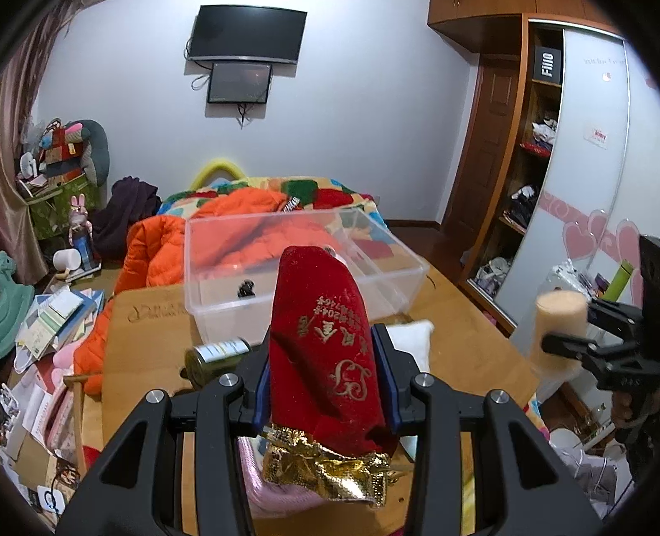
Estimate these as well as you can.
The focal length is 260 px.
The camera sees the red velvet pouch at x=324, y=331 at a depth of 0.08 meters.
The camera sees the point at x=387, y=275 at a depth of 0.26 meters.
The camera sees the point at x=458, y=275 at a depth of 1.86 meters.
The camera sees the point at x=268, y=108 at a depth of 1.48 meters.
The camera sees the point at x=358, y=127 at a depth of 1.78 meters.
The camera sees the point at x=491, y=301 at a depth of 1.41 meters.
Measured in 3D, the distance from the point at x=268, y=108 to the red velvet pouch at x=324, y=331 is 1.84 meters.
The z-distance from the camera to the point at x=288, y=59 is 1.26 meters.
